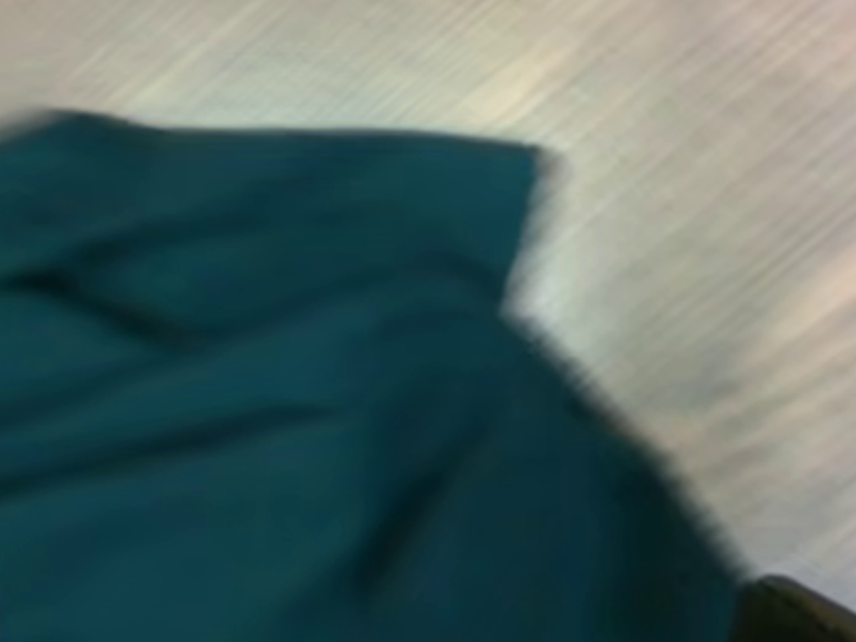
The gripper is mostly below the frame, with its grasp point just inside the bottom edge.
how far left or right do the fingers have to go to be in line with the dark greenish-black cloth garment at (104, 362)
=> 9 centimetres to the left, approximately.
How far does the TCP still need to travel forward to reach the level of the dark greenish-black cloth garment at (104, 362)?
=> Close to 19 centimetres.
